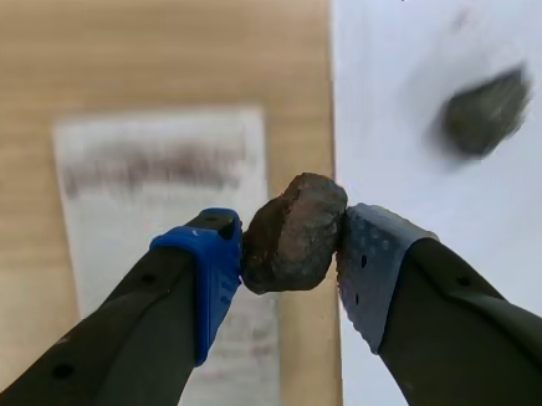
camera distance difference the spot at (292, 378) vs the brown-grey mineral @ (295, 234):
0.043 m
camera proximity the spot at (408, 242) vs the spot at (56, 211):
the spot at (408, 242)
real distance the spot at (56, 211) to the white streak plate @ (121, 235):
0.024 m
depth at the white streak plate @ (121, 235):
0.145 m
